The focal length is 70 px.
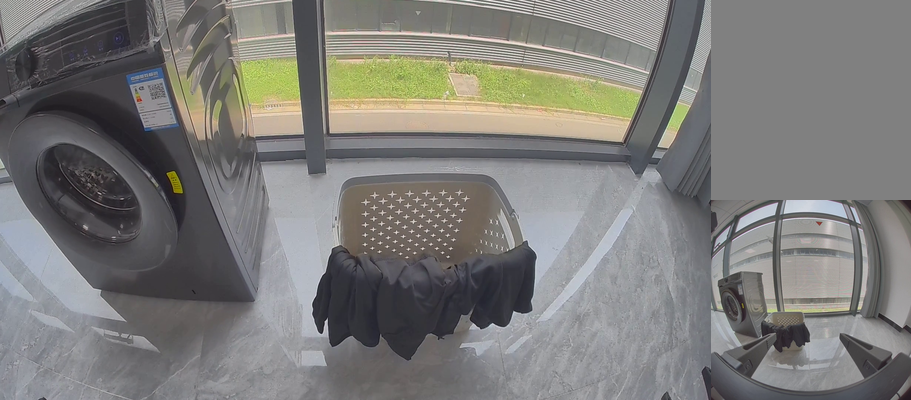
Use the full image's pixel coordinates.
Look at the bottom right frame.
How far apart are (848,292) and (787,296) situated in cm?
121.1

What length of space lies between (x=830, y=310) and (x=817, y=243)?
1.293 metres

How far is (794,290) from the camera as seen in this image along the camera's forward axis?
3.898 feet

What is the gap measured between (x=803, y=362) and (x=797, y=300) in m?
0.969

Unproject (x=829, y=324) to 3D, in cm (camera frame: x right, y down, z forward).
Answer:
(29.8, 40.1, 105.1)

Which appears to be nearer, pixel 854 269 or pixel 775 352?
pixel 775 352

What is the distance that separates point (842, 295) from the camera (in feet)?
4.275

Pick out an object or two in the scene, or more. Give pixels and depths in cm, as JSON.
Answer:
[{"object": "basket", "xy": [786, 319], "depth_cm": 73.8}, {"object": "clothes", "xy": [786, 335], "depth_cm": 46.5}]

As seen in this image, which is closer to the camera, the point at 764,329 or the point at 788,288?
the point at 764,329

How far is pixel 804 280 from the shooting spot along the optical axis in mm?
1151

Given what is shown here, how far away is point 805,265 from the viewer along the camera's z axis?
1.076 meters

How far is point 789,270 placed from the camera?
1074 millimetres

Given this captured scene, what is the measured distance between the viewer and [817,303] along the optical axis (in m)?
1.301

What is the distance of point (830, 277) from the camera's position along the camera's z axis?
1.176 meters

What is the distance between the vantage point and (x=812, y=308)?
1326 mm

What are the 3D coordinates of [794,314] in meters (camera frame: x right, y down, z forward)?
(-0.188, 0.160, 0.732)

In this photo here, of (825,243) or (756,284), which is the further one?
(825,243)

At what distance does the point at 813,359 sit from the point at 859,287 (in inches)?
52.44
